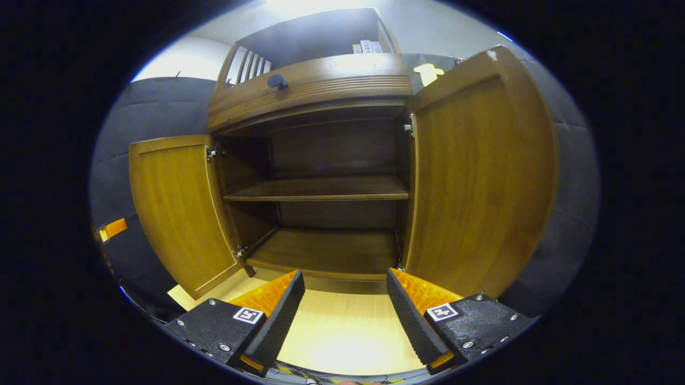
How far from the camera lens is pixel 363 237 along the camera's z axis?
663mm

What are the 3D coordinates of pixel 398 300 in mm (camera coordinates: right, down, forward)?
(40, 86, 100)

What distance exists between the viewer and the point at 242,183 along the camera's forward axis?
0.542m

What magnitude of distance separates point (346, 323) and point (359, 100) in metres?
0.652

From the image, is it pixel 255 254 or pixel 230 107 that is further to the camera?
pixel 255 254

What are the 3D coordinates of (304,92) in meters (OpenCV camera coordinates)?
(-0.089, -0.270, 0.319)

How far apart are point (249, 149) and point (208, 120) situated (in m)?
0.228

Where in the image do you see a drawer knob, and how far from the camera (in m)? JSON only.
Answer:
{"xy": [277, 81], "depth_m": 0.290}

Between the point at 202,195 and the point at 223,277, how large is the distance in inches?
11.39

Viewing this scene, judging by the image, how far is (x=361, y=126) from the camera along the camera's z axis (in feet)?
1.937

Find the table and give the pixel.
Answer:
(342, 331)

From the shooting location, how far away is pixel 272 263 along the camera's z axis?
0.494 m

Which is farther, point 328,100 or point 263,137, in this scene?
point 263,137

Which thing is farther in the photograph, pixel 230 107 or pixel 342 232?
pixel 342 232

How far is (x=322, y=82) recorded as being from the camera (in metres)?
0.308

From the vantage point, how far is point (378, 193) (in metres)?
0.384

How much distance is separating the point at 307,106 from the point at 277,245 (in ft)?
1.825

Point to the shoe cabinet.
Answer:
[321, 176]

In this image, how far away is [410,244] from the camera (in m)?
0.382

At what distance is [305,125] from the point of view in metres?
0.613
